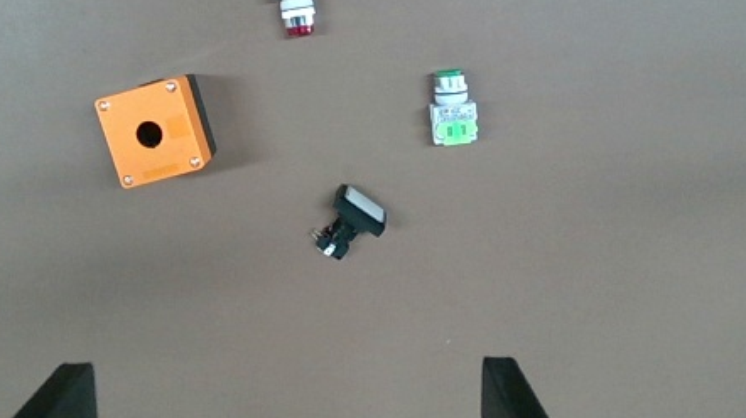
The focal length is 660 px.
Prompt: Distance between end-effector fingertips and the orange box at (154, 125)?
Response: Something like 40.5 centimetres.

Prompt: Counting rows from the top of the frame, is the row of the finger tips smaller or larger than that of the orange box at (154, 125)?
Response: The row number is larger for the finger tips.

